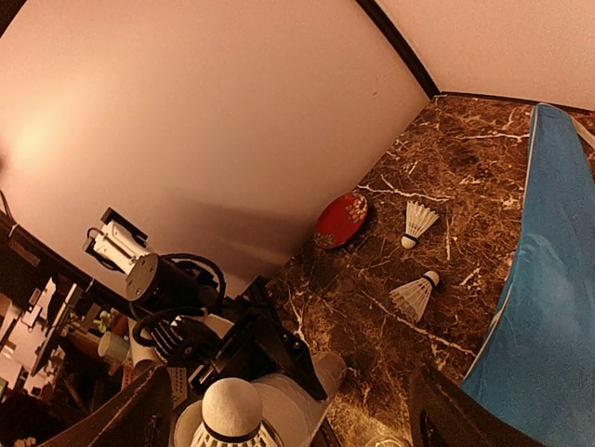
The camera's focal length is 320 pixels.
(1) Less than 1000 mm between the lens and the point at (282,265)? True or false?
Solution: true
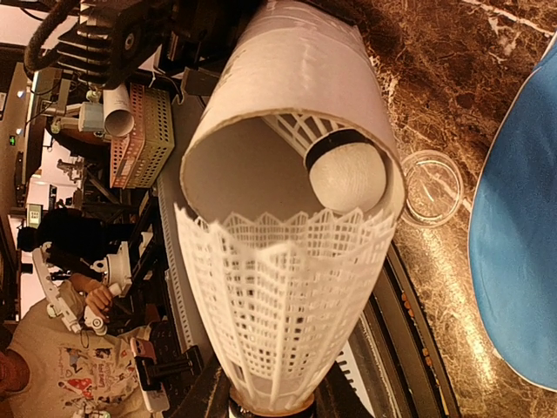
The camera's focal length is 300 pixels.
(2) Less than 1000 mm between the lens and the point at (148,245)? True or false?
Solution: true
